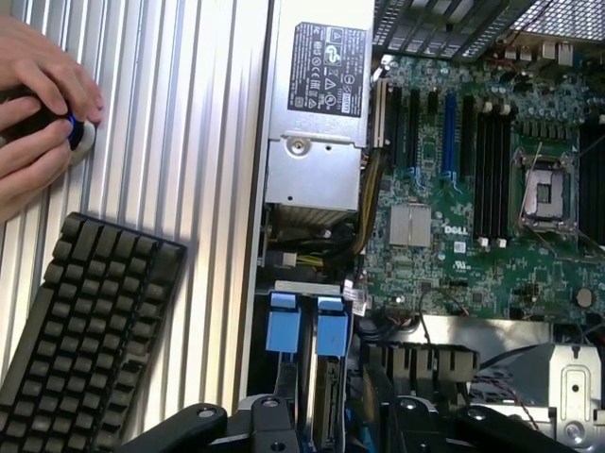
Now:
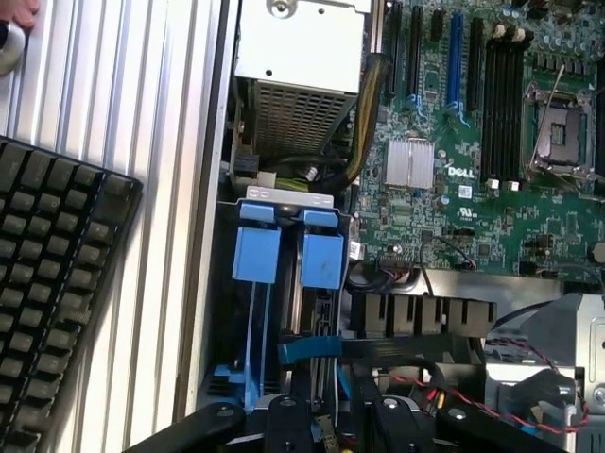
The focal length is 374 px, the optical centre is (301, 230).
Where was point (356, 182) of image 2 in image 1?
[363, 252]
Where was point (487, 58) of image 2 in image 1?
[478, 128]
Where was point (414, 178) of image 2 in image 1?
[414, 238]
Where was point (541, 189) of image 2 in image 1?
[528, 242]
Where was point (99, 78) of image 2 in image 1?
[151, 159]
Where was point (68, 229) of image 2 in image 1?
[132, 290]
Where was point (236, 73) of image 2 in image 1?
[266, 200]
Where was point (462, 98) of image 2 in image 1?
[456, 166]
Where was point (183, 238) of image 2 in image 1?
[221, 290]
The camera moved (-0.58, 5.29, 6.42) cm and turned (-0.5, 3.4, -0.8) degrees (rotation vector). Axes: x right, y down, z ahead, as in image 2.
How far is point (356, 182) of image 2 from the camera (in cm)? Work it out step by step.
Match in image 1: (363, 252)
Lens distortion: small
With the camera's turn undone = (363, 252) rotated by (0.5, -3.4, 0.8) degrees = (340, 249)
Disparity in y = 249 - 182 = 67 px
Pixels from centre = 249 - 230 = 19 px
Depth = (focal length * move down - pixels from centre * move ahead) / disparity = (374 * 5.29 - 19 * 6.42) / 67 = (1978.46 - 121.98) / 67 = 1856.48 / 67 = 27.7 cm
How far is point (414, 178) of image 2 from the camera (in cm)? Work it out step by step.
Match in image 1: (414, 238)
Lens distortion: small
With the camera's turn undone = (414, 238) rotated by (0.5, -3.4, 0.8) degrees = (390, 236)
Disparity in y = 236 - 178 = 58 px
Pixels from centre = 236 - 230 = 6 px
Depth = (focal length * move down - pixels from centre * move ahead) / disparity = (374 * 5.29 - 6 * 6.42) / 58 = (1978.46 - 38.52) / 58 = 1939.94 / 58 = 33.4 cm
